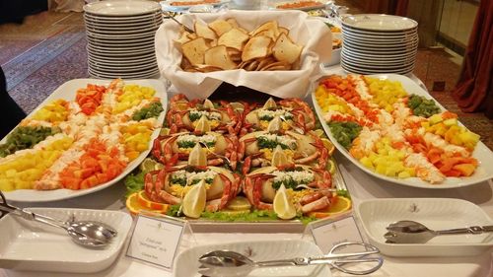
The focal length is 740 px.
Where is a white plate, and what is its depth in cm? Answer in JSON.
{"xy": [257, 255], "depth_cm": 118.2}
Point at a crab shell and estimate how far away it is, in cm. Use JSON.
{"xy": [299, 138], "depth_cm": 148.8}
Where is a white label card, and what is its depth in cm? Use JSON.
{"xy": [155, 241], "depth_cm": 120.3}
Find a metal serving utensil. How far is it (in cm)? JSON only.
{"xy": [247, 264], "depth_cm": 115.8}
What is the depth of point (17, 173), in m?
1.35
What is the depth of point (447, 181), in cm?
136.1
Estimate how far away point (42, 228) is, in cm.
125.9
